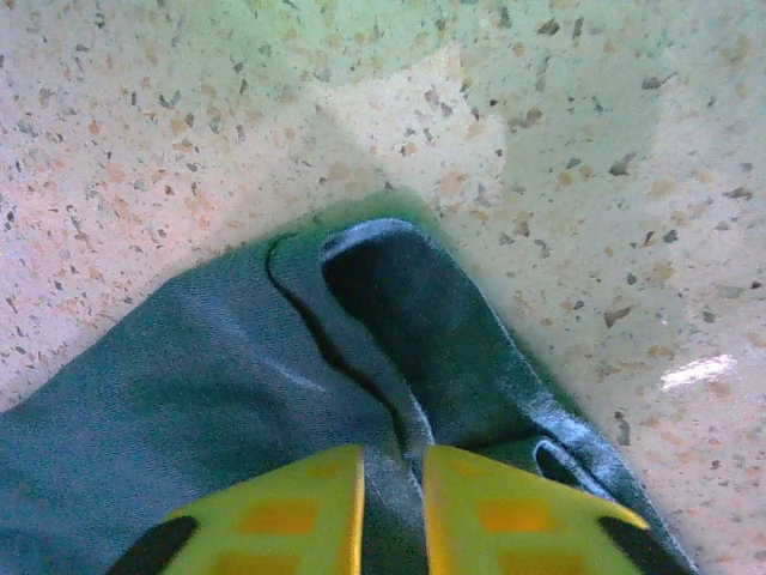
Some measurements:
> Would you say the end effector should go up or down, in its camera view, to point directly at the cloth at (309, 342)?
Up.
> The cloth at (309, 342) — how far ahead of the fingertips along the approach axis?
0.016 m.
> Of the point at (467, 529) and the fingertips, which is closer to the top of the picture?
The fingertips.
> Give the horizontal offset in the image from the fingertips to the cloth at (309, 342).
Left by 0.017 m.
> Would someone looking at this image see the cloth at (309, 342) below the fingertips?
No.
